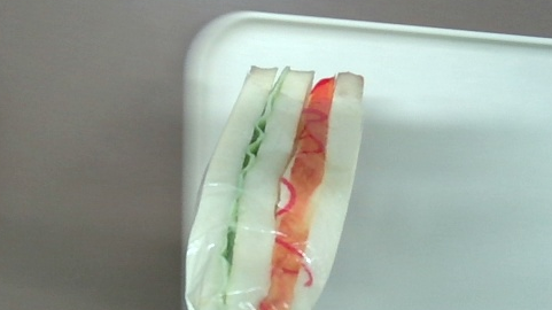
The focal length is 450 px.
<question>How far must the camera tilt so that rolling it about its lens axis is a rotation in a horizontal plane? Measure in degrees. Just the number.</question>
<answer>13</answer>
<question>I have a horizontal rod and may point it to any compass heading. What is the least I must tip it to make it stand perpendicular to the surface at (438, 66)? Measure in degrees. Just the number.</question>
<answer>90</answer>
